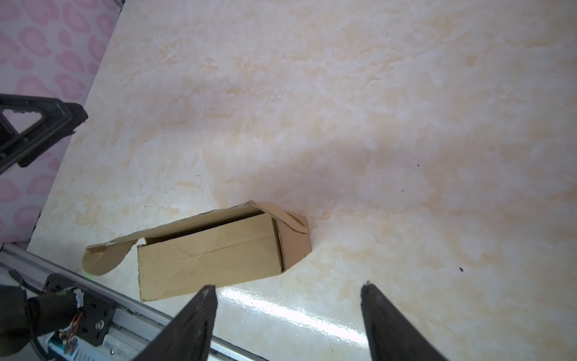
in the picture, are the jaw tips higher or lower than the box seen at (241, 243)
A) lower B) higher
A

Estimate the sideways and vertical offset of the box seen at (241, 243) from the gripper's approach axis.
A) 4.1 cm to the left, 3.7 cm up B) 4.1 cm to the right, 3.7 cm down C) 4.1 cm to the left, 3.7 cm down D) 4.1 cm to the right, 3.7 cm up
C

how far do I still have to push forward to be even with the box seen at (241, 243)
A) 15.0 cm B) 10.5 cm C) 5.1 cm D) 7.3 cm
D

